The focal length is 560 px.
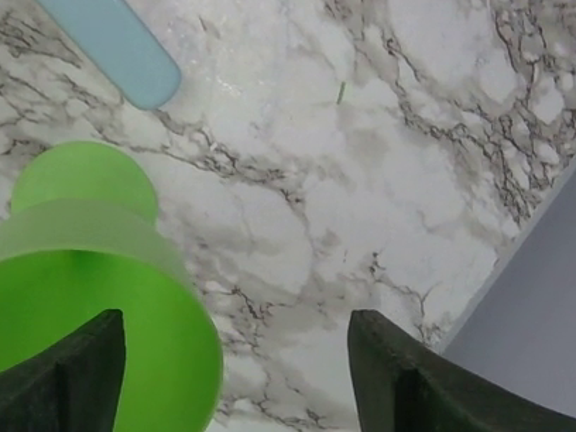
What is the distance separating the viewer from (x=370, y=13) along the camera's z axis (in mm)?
312

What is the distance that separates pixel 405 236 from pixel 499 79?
111 millimetres

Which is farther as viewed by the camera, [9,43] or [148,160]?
[148,160]

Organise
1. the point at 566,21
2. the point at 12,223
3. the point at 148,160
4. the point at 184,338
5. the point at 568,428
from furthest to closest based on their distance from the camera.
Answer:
1. the point at 566,21
2. the point at 148,160
3. the point at 184,338
4. the point at 12,223
5. the point at 568,428

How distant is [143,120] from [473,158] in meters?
0.206

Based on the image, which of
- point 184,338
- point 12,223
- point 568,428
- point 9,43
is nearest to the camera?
point 568,428

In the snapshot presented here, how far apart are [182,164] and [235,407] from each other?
0.548 ft

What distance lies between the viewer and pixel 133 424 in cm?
17.7

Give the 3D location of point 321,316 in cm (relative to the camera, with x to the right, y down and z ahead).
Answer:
(2.1, 6.6, 36.1)

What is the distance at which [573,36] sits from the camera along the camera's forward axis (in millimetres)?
356

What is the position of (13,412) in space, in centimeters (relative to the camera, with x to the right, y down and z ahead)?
(-4.0, 2.9, 7.7)

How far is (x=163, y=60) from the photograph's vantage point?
249mm

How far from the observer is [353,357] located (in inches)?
5.62

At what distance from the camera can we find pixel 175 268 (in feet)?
0.511

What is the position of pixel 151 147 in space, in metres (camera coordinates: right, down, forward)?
(-0.073, -0.036, 0.297)

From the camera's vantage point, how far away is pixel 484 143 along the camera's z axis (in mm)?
359

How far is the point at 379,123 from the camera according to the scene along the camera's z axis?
1.094 ft

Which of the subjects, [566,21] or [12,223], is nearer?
[12,223]

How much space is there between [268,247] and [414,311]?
0.389 feet

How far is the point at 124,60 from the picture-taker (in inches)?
9.53

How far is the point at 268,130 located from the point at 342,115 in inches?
1.74

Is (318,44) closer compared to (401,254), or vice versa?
(318,44)

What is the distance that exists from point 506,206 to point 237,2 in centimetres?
22.0
